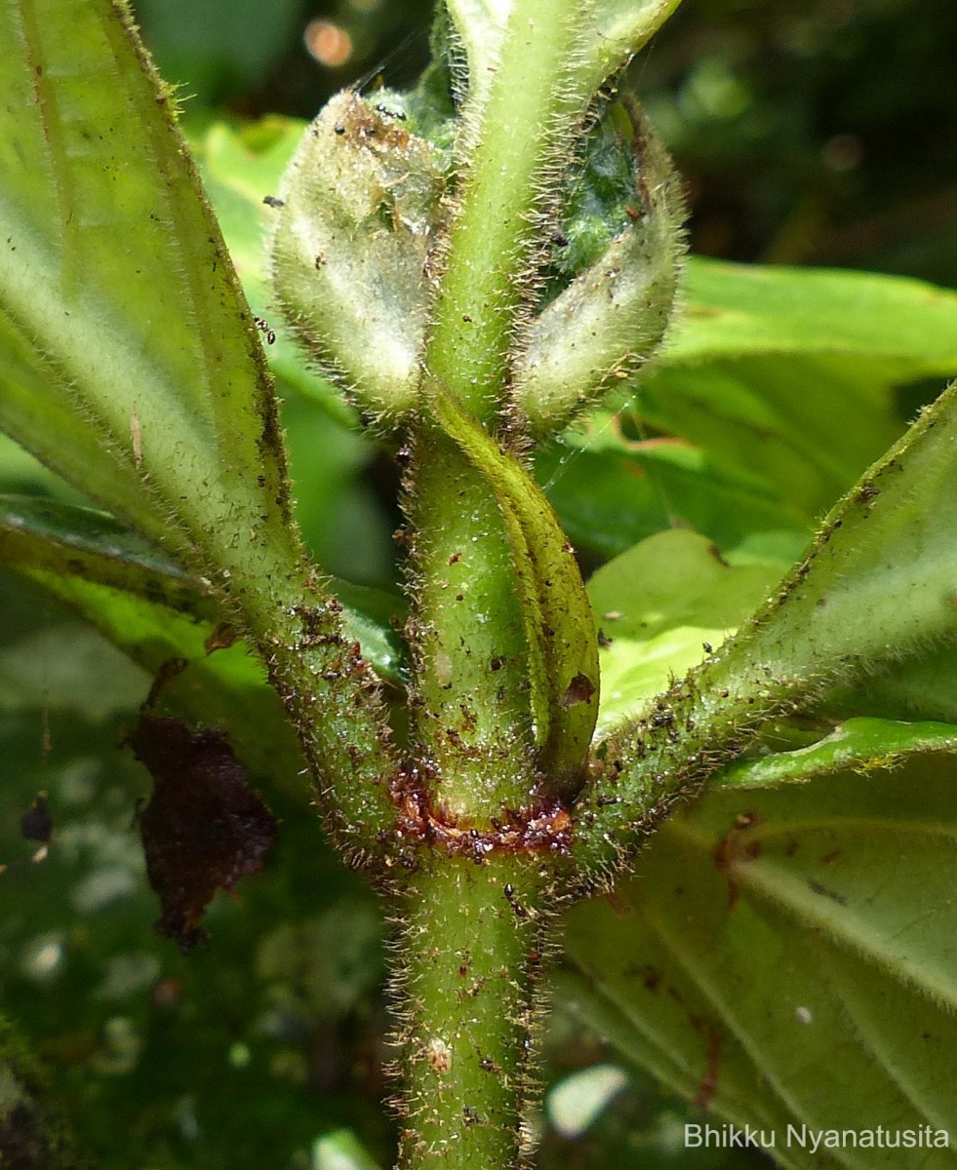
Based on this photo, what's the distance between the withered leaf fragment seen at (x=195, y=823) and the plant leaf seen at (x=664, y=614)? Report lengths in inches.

2.1 in

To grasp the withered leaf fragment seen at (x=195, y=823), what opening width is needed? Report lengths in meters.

0.014 m

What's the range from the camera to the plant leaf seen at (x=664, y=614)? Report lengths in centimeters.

20.2 cm

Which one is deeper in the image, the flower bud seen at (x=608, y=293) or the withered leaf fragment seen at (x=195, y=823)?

The withered leaf fragment

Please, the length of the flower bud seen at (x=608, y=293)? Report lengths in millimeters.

28 mm

